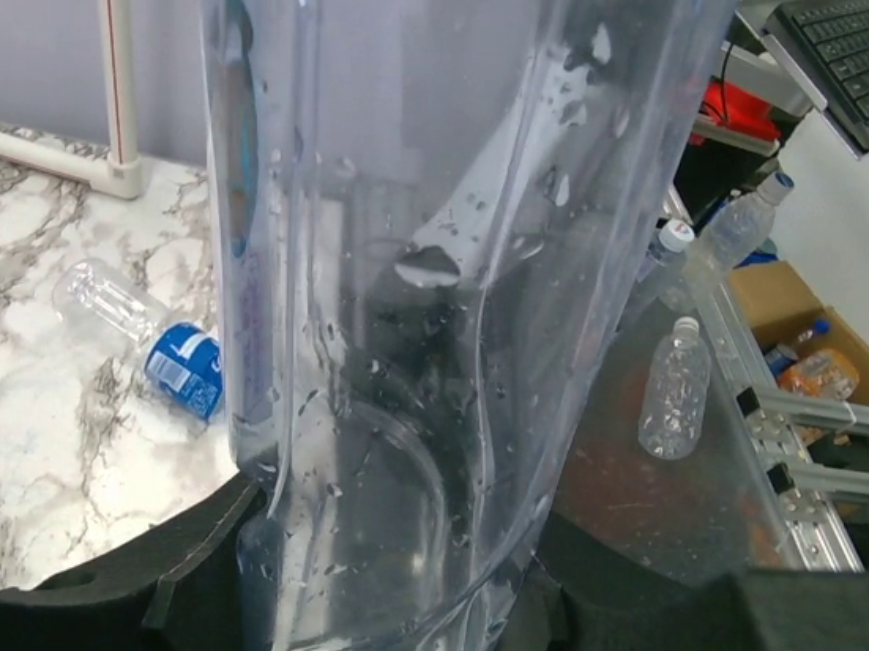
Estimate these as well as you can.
At a 3 cm opening, is the bottle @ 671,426 too wide for the gripper fingers? Yes or no?

yes

Looking at the picture, is the bottle down or up from the cap @ 677,235? Just say which.

down

Right or left? Which way must the bottle be moved for it to appear horizontally centred in the photo?

left

